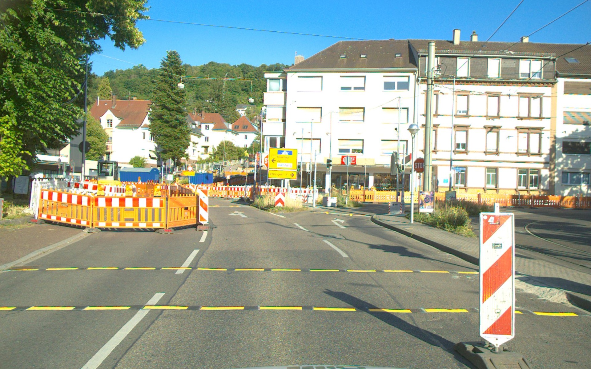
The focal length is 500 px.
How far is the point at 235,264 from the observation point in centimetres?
940

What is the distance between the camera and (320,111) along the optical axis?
163 feet

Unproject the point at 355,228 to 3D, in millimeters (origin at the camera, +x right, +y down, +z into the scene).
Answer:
(1965, 1586, 17756)

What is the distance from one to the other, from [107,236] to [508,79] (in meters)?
43.5

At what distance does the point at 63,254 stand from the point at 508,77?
46.0m

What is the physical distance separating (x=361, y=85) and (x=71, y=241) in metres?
39.4

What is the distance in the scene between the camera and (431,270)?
9.08 meters

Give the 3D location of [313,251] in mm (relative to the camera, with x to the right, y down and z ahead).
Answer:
(291, 1511, 11227)

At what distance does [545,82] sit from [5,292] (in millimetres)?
49954

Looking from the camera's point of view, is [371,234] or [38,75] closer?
[371,234]

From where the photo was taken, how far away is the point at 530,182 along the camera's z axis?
156 ft

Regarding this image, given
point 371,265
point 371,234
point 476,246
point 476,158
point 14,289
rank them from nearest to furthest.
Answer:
point 14,289, point 371,265, point 476,246, point 371,234, point 476,158

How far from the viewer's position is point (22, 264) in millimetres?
9479

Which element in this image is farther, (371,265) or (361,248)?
(361,248)

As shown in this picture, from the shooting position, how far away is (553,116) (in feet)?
156

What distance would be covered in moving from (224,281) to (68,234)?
26.7 ft

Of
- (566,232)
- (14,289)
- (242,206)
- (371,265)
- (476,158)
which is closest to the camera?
(14,289)

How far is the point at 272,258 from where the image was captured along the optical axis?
1007cm

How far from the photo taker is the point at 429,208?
70.7ft

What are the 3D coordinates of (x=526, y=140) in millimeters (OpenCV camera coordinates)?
(21755, -3805, 47833)

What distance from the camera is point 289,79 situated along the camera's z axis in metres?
49.9

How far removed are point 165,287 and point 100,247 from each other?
5.16m
